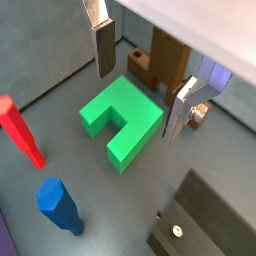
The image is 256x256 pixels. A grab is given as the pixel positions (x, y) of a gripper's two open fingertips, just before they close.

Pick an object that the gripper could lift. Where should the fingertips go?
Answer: [[41, 235], [78, 184]]

